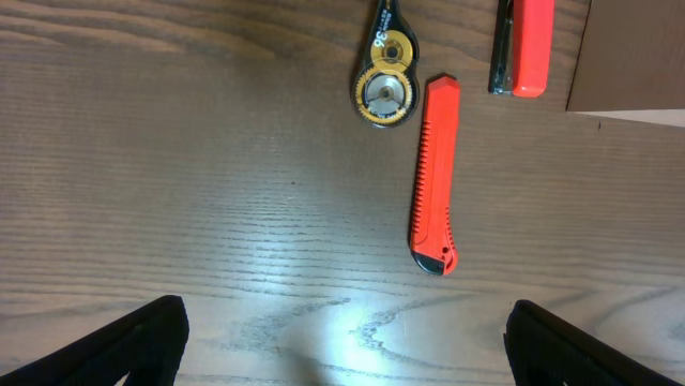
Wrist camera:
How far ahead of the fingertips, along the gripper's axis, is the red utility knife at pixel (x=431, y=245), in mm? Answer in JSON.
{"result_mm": 151}
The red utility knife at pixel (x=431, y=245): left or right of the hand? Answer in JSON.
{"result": "right"}
